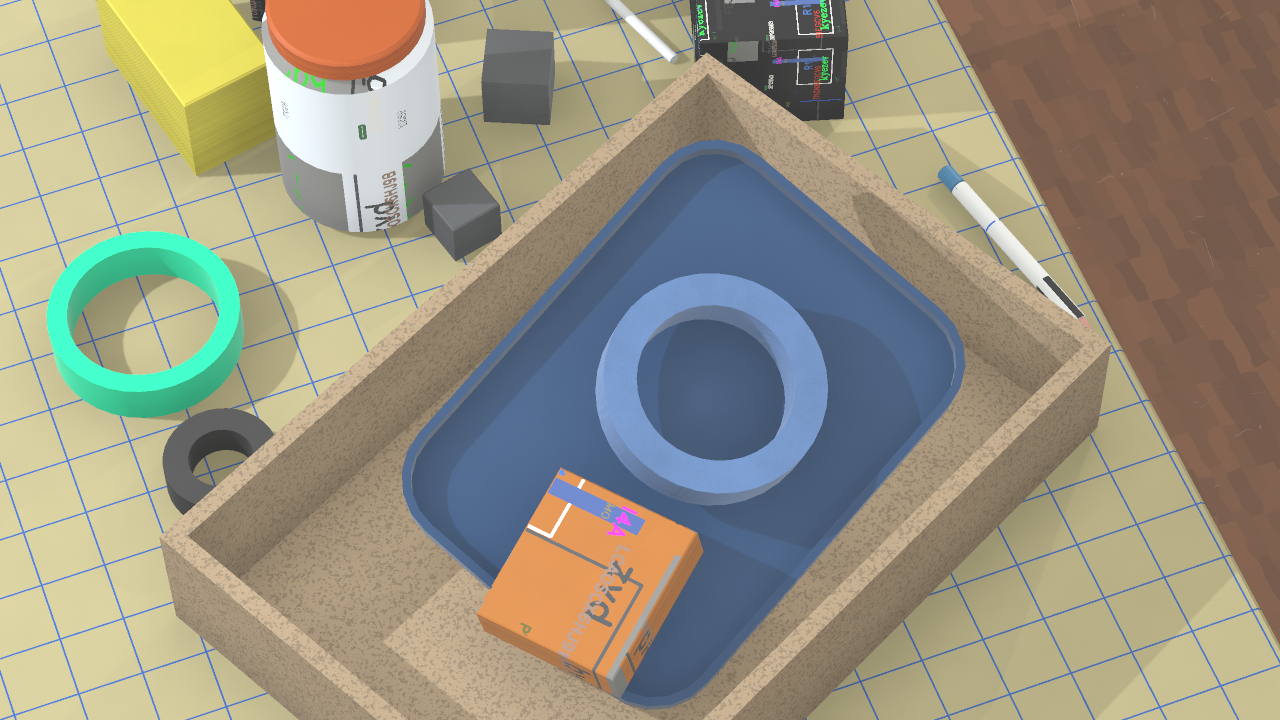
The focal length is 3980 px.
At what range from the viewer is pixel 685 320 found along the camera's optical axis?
1.90m

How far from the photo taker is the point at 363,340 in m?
2.00

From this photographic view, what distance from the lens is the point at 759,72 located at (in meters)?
2.03

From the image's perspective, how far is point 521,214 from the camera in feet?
6.69

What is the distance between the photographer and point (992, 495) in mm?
1900

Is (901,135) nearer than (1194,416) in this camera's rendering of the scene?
Yes

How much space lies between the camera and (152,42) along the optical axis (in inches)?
79.64

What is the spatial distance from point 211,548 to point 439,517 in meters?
0.11

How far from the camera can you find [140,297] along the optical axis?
6.603 feet

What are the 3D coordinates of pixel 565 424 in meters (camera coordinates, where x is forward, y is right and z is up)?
(1.903, -0.036, -0.031)

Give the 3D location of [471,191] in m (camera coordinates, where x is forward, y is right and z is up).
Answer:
(2.012, -0.085, 0.085)

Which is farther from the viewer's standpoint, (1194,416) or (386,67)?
(1194,416)

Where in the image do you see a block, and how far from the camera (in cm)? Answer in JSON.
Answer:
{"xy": [193, 73], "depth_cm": 201.2}

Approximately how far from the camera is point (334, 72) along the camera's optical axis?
191.9 cm

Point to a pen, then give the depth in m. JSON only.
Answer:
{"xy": [1008, 242], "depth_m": 2.016}

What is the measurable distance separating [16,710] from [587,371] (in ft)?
1.03

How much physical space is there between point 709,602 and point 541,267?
0.20 metres

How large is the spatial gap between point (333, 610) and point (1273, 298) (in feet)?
3.38

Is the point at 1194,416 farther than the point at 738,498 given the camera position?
Yes
